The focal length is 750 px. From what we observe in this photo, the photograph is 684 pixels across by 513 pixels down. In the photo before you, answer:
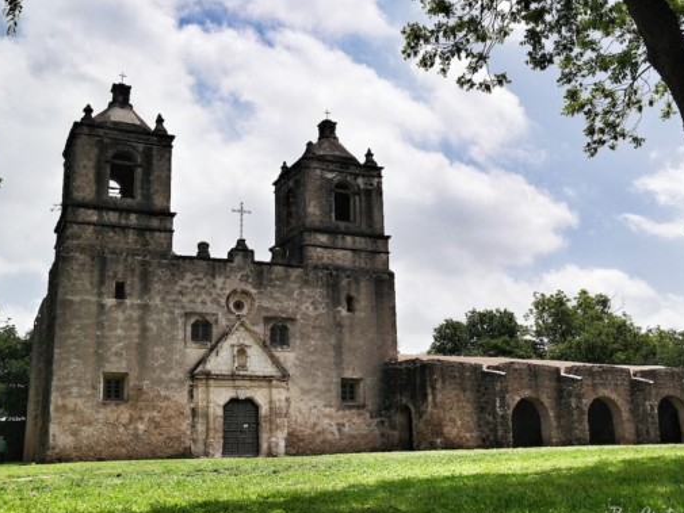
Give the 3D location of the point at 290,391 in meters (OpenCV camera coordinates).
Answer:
(-1.73, 4.55, 25.37)

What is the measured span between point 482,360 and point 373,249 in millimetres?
7001

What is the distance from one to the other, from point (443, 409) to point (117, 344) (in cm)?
1078

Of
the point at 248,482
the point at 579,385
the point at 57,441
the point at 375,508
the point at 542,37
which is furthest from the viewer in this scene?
the point at 579,385

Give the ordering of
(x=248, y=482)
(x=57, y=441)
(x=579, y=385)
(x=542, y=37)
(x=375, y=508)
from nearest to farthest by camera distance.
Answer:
(x=375, y=508)
(x=248, y=482)
(x=542, y=37)
(x=57, y=441)
(x=579, y=385)

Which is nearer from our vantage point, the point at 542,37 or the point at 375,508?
the point at 375,508

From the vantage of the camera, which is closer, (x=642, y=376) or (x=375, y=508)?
(x=375, y=508)

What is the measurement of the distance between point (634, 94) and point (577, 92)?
100 centimetres

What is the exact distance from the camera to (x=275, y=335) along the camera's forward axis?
25.9 meters

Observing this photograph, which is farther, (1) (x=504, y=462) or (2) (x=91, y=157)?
(2) (x=91, y=157)

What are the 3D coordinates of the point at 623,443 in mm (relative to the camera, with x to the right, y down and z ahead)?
(10948, 7267, 28980)

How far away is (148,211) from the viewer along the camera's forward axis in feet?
82.1

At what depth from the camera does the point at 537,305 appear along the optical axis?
179 feet

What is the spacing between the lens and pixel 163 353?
2395 cm

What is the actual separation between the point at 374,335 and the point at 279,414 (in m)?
4.64

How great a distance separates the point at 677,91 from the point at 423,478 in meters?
6.03

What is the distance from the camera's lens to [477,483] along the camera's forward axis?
878 centimetres

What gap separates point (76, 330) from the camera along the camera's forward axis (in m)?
23.0

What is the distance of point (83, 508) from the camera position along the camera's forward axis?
7328 millimetres

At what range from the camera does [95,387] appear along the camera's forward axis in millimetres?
22868

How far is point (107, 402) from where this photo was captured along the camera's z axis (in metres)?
22.9

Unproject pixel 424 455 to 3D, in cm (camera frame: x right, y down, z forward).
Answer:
(207, 498, 1877)

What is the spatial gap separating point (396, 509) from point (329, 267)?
2097 centimetres
